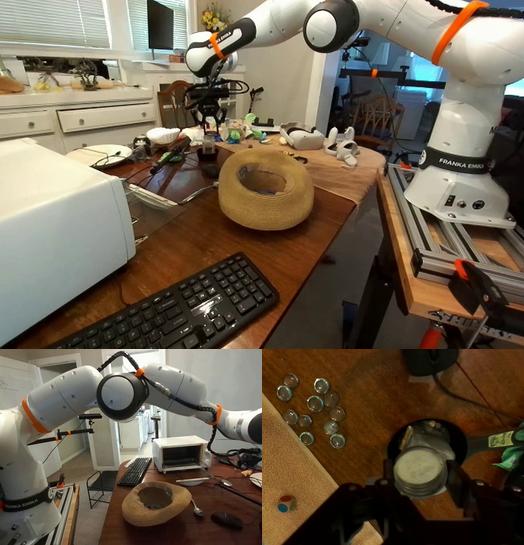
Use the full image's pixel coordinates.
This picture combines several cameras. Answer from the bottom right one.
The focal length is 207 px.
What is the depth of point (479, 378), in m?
0.247
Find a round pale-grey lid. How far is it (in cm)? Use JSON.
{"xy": [418, 466], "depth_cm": 16.5}
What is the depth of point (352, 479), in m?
0.310
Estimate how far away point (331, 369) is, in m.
0.256
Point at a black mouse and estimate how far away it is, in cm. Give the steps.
Location: (431, 361)
Opposite edges: (405, 362), (455, 362)
Span in the image = 455 − 405 = 50 px
Physical span ≈ 5.5 cm
Distance = focal length × physical span ÷ span in the image = 207 × 5.5 ÷ 50 = 22.8 cm
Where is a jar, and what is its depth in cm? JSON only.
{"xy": [434, 441], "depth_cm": 20.7}
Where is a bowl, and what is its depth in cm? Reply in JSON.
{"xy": [459, 439], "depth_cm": 24.6}
